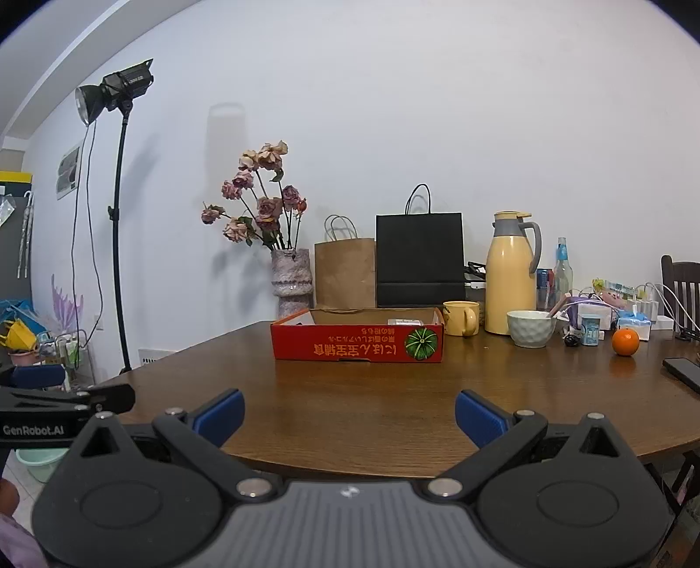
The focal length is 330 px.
Prompt: What's the camera depth reading for the surface at x=340, y=394? A rough figure will do. Don't use digits.
Response: Forty-five centimetres.

Prompt: From where this photo was taken, how far away is the surface at x=86, y=380? A rough figure will do. Don't use digits.
Response: One hundred fifty-two centimetres.

Prompt: Please verify whether the lens is less than 40 centimetres from the surface at x=474, y=203.
Response: No.

Prompt: Estimate depth: the surface at x=480, y=425. A rough figure will do. Don't use digits.
Response: Eleven centimetres.

Prompt: How far is the surface at x=272, y=116 from me, looking through this camera? A rough figure will do. Don't use digits.
Response: One hundred four centimetres.

Prompt: Report the depth value at the surface at x=434, y=344. A rough figure will do. Don't use digits.
Response: Fifty-six centimetres.

Prompt: What's the camera's distance to the surface at x=439, y=73? A rough figure will do. Don't use digits.
Response: Eighty-eight centimetres.

